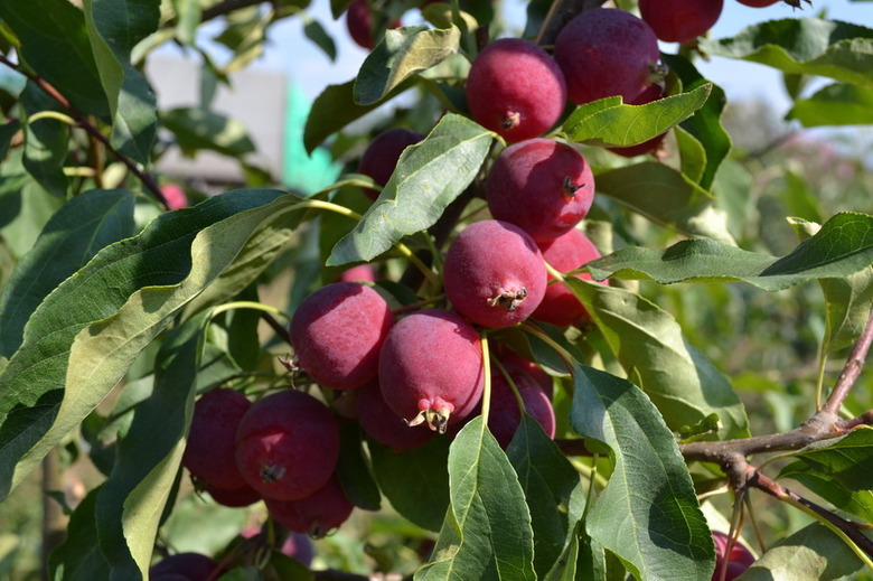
### How far back from the lens is the green leaf at pixel (x=662, y=358)?
0.424 m

### Give the depth of the crabapple at pixel (x=432, y=368) relative to the camera.
0.388 m

### Give me the depth of the spot at pixel (x=144, y=127).
0.461 m

### How far away does the spot at pixel (x=454, y=152) sit from the point where this was shot?
0.400 m

